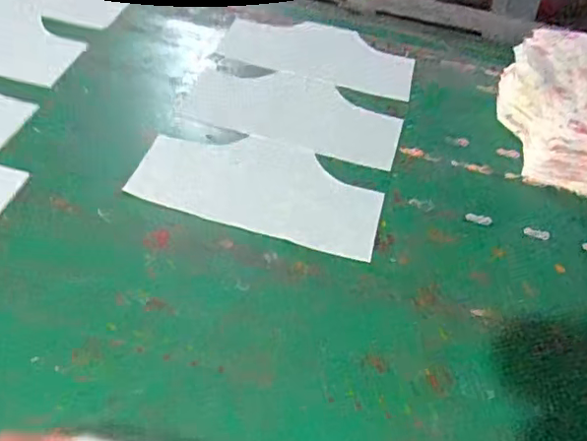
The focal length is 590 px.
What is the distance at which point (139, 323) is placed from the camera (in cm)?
63.9

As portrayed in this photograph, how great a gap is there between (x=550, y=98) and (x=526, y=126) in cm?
5.1

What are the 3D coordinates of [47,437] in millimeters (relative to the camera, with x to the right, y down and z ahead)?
(-175, 155, 417)

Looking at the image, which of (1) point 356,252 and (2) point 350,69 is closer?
(1) point 356,252

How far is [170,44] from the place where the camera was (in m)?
1.00

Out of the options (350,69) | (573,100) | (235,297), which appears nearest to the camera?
(235,297)

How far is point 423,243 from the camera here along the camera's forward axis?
2.482 feet

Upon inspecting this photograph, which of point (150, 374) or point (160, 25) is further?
point (160, 25)

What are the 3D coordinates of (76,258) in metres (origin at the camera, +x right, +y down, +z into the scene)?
(-0.255, 0.044, 0.686)

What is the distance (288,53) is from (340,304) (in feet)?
1.66

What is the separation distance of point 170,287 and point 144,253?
61 mm

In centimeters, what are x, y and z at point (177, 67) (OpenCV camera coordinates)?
(-18.7, -24.8, 94.6)

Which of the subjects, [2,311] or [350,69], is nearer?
[2,311]

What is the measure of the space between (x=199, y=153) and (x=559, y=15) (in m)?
1.17

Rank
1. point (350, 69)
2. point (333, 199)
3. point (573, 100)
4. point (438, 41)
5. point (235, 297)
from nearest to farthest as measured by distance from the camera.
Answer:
point (235, 297) < point (333, 199) < point (573, 100) < point (350, 69) < point (438, 41)

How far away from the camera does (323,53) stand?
3.298ft

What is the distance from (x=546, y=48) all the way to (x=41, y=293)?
85.6cm

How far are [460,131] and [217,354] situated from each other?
0.53 meters

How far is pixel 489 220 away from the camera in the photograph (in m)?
0.79

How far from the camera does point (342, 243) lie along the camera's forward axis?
2.418ft

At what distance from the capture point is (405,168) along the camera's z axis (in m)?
0.84

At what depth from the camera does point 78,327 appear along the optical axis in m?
0.63

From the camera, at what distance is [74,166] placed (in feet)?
2.54
